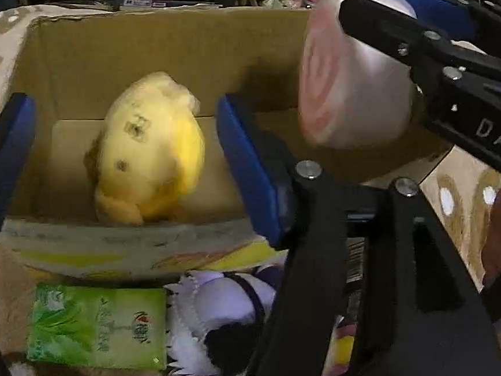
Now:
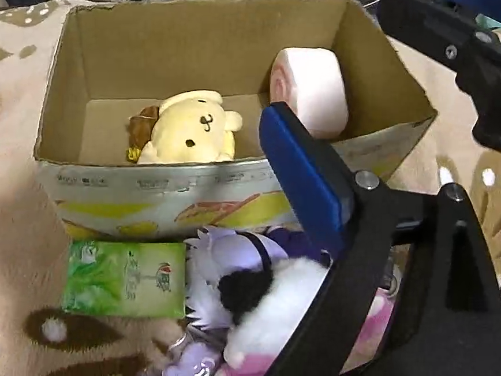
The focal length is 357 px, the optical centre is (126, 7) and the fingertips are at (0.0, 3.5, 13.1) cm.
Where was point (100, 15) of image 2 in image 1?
[66, 27]
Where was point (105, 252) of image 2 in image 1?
[74, 298]
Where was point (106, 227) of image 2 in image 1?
[73, 272]
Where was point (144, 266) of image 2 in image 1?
[118, 315]
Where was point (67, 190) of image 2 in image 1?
[23, 241]
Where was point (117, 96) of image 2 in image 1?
[87, 116]
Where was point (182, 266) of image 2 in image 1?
[162, 314]
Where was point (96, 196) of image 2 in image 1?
[57, 246]
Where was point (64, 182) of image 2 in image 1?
[18, 235]
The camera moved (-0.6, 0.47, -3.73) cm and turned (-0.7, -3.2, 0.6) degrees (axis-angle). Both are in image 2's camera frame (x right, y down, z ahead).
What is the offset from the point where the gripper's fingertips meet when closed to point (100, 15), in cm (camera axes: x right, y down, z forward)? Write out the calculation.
Match in image 1: (66, 27)
Lens distortion: small
Without the rotation = (66, 27) rotated by (0.7, 3.2, -0.6) degrees = (87, 23)
Parallax in x = 87 − 100 = -13 px
Pixels from centre = 87 − 126 = -39 px
Depth = (focal length × move right − pixels from centre × move ahead) / parallax = (357 × (-0.6) − (-39) × (-3.73)) / (-13) = (-214.2 − 145.47) / (-13) = -359.67 / (-13) = 27.7 cm
Right of the camera = (x − centre x) × depth / focal length = (100 − 126) × 27.7 / 357 = -2.0 cm
Down from the camera = (y − centre y) × depth / focal length = (15 − 7) × 27.7 / 357 = 0.6 cm
From the fingertips = (right, down, depth) − fingertips = (-2.0, 0.6, 27.7) − (0.0, 3.5, 13.1) = (-2.0, -2.9, 14.6) cm
Between the fingers? no
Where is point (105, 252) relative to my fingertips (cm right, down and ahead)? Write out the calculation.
Match in image 1: (74, 298)
Lens distortion: too large to triangulate
Estimated depth ≈ 18.7 cm
Right of the camera ≈ -1.4 cm
Down from the camera ≈ 15.5 cm
From the fingertips = (right, down, depth) − fingertips = (-1.4, 15.5, 18.7) − (0.0, 3.5, 13.1) = (-1.4, 12.0, 5.6) cm
Between the fingers? no
